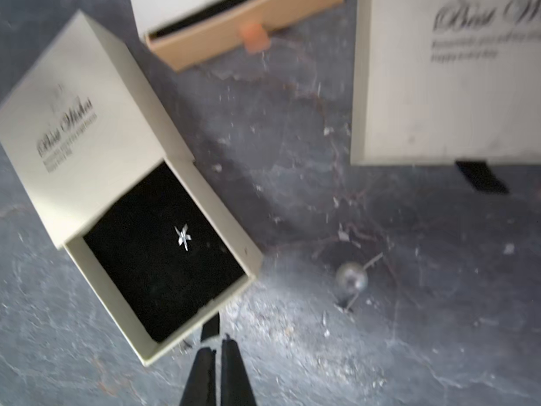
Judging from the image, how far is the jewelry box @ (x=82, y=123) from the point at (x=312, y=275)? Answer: Approx. 135mm.
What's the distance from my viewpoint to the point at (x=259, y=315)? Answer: Approx. 161mm.
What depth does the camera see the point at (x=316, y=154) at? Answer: Approx. 152mm.
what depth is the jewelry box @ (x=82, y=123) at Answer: Approx. 128mm.
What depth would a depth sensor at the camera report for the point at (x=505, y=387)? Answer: Approx. 150mm.
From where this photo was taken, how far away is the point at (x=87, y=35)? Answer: Approx. 125mm.
